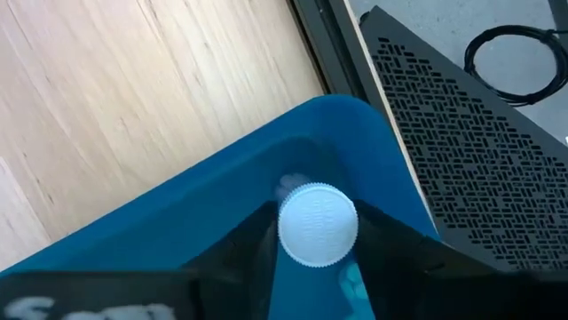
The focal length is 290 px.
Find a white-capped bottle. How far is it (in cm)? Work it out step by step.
Position in the image: (317, 225)
Opposite edges: (317, 182), (317, 267)
Apparent size = 267 - 182 = 85 px
True size ≈ 2.7 cm
Distance from the camera = focal length · true size / apparent size = 290 · 2.7 / 85 = 9.2 cm
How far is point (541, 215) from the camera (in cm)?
46.5
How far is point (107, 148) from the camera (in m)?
0.143
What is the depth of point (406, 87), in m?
0.433
